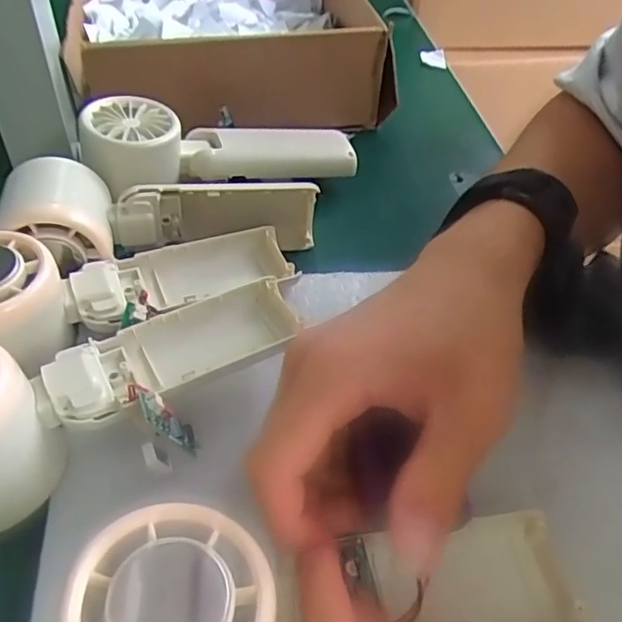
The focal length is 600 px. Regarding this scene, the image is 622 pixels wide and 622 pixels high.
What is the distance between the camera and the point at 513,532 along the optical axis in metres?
0.227

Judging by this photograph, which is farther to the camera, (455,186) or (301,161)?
(455,186)

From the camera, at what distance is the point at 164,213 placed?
323 millimetres

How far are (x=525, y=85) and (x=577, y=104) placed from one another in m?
0.448

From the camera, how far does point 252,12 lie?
0.504 m

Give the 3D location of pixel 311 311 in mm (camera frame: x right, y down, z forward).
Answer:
(0, 0, 302)

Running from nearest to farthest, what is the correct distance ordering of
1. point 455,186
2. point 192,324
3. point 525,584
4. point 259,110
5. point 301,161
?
point 525,584, point 192,324, point 301,161, point 455,186, point 259,110

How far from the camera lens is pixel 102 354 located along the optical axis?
25.3cm

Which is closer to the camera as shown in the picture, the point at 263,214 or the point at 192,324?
the point at 192,324

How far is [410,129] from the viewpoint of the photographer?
1.477 feet

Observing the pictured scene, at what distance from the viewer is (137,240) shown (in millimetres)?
318

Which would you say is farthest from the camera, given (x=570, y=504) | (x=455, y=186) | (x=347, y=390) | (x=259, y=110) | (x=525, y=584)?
(x=259, y=110)

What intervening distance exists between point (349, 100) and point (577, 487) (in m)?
0.337

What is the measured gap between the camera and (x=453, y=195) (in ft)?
1.336

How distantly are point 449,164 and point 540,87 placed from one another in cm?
39.8

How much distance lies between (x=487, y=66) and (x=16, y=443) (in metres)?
0.673

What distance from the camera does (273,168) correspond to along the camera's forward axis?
364 mm

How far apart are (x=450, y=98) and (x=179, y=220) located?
0.278m

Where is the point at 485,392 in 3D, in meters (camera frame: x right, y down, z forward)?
(0.055, 0.026, 0.188)

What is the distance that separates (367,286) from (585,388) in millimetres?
114

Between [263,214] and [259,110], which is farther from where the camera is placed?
[259,110]

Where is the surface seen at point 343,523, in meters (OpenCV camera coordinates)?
(0.011, 0.074, 0.209)

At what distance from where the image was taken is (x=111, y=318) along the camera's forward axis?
27.2 centimetres
